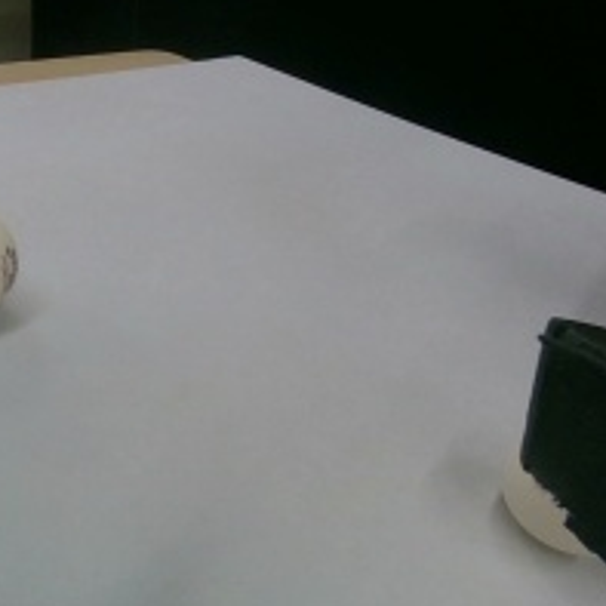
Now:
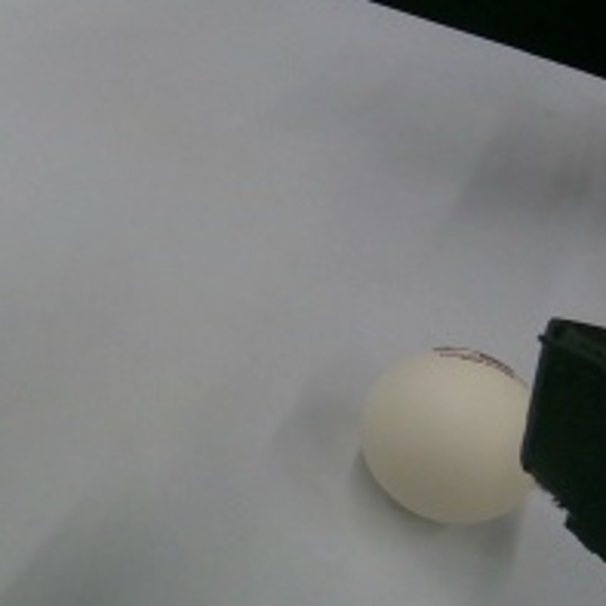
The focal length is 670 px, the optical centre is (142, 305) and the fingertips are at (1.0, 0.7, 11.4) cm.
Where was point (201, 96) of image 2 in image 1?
[351, 216]
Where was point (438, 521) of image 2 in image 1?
[567, 552]
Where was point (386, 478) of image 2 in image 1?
[522, 515]
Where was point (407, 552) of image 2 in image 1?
[541, 577]
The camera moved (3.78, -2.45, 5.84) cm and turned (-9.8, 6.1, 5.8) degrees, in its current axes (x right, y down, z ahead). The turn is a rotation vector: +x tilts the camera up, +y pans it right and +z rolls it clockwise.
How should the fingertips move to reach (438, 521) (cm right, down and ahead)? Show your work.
Match in image 1: (567, 552)
Lens distortion: small
With the camera's turn undone = (567, 552) rotated by (9.8, -6.1, -5.8) degrees = (473, 382)
Parallax in y = 382 − 521 = -139 px
Pixels from centre = 382 − 305 = 77 px
Depth = (focal length × move down − pixels from centre × move ahead) / parallax = (670 × (-2.45) − 77 × 5.84) / (-139) = (-1641.5 − 449.68) / (-139) = -2091.18 / (-139) = 15.0 cm
Right of the camera = (x − centre x) × depth / focal length = (438 − 142) × 15.0 / 670 = 6.6 cm
Down from the camera = (y − centre y) × depth / focal length = (521 − 305) × 15.0 / 670 = 4.8 cm
From the fingertips = (right, down, depth) − fingertips = (6.6, 4.8, 15.0) − (1.0, 0.7, 11.4) = (5.6, 4.1, 3.6) cm
Would closing now pinch that exact spot? no
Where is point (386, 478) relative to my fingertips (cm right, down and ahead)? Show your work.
Match in image 1: (522, 515)
Lens distortion: small
With the camera's turn undone = (522, 515) rotated by (9.8, -6.1, -5.8) degrees = (434, 355)
Parallax in y = 355 − 478 = -123 px
Pixels from centre = 355 − 305 = 50 px
Depth = (focal length × move down − pixels from centre × move ahead) / parallax = (670 × (-2.45) − 50 × 5.84) / (-123) = (-1641.5 − 292) / (-123) = -1933.5 / (-123) = 15.7 cm
Right of the camera = (x − centre x) × depth / focal length = (386 − 142) × 15.7 / 670 = 5.7 cm
Down from the camera = (y − centre y) × depth / focal length = (478 − 305) × 15.7 / 670 = 4.1 cm
From the fingertips = (right, down, depth) − fingertips = (5.7, 4.1, 15.7) − (1.0, 0.7, 11.4) = (4.7, 3.4, 4.3) cm
Would closing now pinch that exact spot? no
